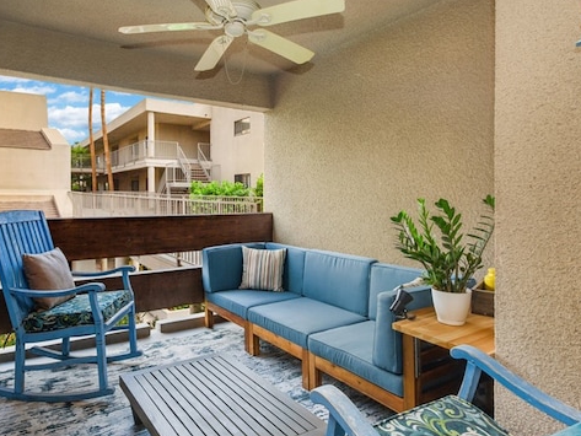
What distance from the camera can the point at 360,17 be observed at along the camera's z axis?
320cm

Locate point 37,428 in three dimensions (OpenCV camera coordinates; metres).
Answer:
(-1.43, 1.19, 2.35)

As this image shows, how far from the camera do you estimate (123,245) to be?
392cm

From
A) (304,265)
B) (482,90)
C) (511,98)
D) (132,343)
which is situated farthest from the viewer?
(304,265)

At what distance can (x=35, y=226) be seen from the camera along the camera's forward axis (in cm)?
324

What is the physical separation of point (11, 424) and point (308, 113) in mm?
3482

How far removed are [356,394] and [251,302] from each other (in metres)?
1.20

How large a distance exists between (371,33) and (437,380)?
2.82 m

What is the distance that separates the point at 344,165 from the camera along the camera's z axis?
3854mm

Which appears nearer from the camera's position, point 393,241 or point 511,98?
point 511,98

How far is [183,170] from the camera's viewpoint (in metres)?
10.9

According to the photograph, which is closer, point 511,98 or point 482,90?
point 511,98

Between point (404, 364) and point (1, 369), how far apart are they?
3027 mm

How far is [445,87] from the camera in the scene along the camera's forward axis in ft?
9.63

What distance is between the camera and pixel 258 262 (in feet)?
13.1

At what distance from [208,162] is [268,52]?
709 centimetres

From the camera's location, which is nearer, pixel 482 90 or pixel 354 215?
pixel 482 90

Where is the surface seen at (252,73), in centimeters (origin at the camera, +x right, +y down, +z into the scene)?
(-43, -167, 459)

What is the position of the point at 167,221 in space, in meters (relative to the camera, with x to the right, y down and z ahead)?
(-1.26, 0.03, 4.17)

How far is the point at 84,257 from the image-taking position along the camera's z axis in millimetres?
3748

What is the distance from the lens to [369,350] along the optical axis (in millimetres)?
2370

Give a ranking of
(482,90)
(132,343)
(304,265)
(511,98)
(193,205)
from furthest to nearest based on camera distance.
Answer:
(193,205) > (304,265) > (132,343) > (482,90) > (511,98)

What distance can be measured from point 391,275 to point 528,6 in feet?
6.32
